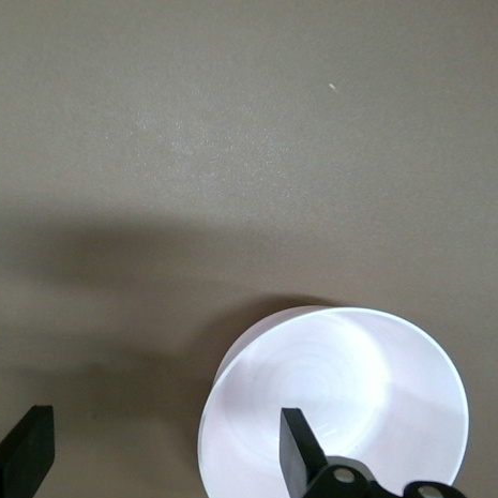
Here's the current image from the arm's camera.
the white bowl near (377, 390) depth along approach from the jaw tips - 5 cm
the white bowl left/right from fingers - Right: 11 cm
